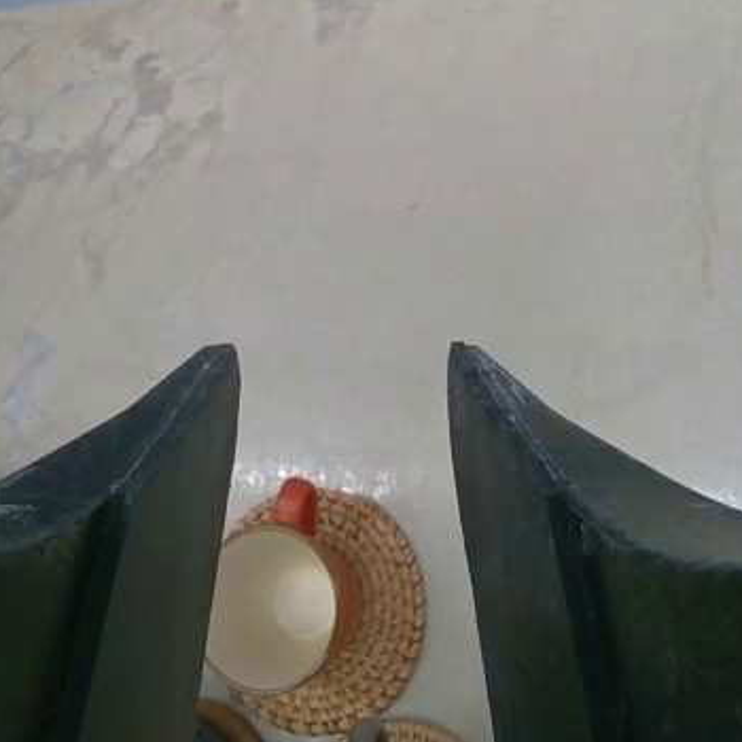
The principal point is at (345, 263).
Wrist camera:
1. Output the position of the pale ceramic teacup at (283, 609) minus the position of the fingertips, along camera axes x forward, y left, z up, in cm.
(18.3, 2.4, -12.1)
